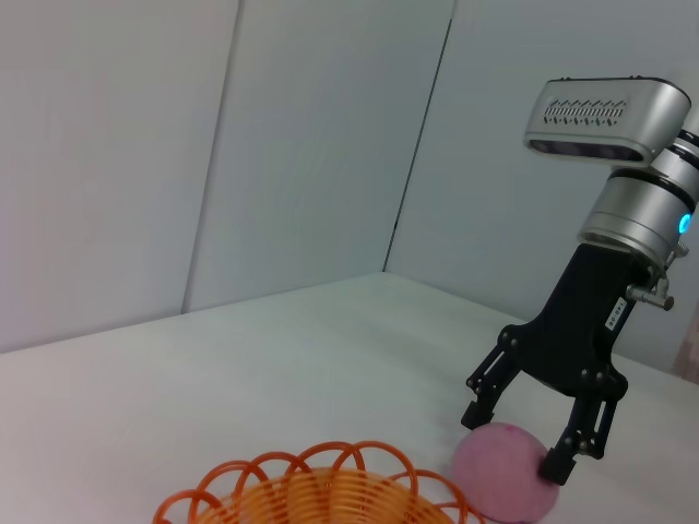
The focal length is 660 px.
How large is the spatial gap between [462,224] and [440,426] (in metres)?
0.426

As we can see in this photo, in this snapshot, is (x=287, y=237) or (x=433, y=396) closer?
(x=433, y=396)

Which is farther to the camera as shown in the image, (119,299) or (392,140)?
(392,140)

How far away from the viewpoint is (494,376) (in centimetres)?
45.5

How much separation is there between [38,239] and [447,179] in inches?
22.13

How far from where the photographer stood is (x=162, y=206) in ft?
1.769

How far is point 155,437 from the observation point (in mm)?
404

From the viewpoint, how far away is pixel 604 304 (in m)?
0.397

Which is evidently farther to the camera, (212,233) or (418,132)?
(418,132)

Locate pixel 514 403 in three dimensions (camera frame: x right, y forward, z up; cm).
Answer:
(15.1, 58.4, -12.1)

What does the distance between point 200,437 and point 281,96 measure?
335 mm

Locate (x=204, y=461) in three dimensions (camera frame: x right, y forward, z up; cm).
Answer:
(-8.0, 39.2, -11.5)

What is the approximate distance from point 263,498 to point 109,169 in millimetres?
274

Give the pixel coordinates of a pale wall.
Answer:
(218, 153)

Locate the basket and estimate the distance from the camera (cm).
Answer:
(316, 493), 34.7 cm

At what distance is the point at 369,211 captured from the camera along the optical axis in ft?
2.760

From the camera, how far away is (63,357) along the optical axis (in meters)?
0.475

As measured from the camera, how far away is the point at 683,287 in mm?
774

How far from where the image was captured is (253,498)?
324 mm
